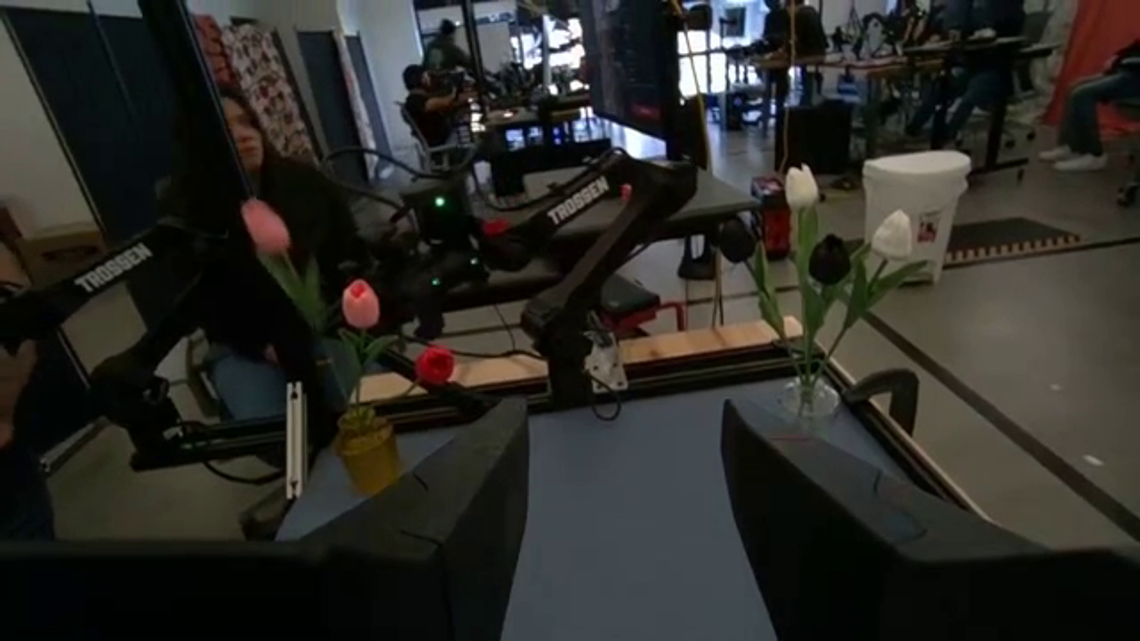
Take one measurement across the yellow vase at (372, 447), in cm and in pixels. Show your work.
Real size ≈ 6.5 cm
Edges: (344, 462), (395, 437)
Apparent size = √((395 − 344)² + (462 − 437)²) = 57 px
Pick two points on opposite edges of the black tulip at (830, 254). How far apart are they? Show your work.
Real size ≈ 4.1 cm
Edges: (830, 235), (830, 283)
Apparent size = 283 − 235 = 48 px
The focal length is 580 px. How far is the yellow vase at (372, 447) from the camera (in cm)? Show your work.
Distance = focal length × real size ÷ apparent size = 580 × 6.5 ÷ 57 = 66.1 cm
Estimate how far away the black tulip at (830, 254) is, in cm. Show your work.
Distance = focal length × real size ÷ apparent size = 580 × 4.1 ÷ 48 = 49.5 cm
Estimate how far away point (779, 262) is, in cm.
338.3
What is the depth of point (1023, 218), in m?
3.456
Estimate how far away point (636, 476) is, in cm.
69.3
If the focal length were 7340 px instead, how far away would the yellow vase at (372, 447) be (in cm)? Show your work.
Distance = focal length × real size ÷ apparent size = 7340 × 6.5 ÷ 57 = 837.0 cm
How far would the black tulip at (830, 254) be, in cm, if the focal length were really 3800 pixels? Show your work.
Distance = focal length × real size ÷ apparent size = 3800 × 4.1 ÷ 48 = 324.6 cm
